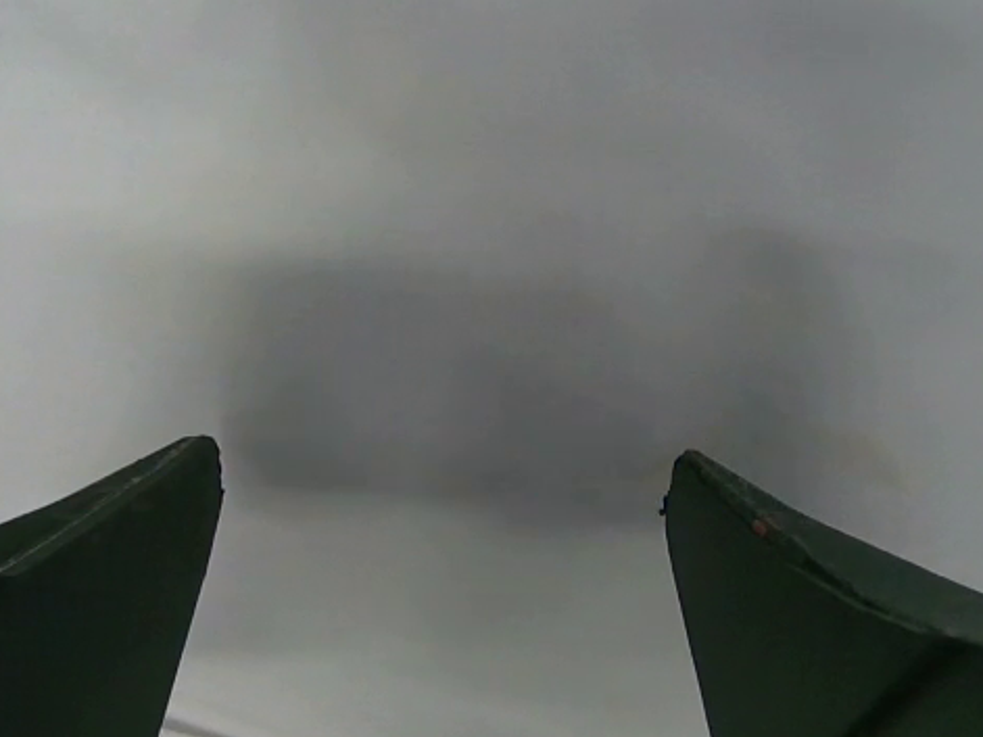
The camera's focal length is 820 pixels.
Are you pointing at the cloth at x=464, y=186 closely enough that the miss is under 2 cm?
No.
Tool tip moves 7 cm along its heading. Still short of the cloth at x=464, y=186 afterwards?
No.
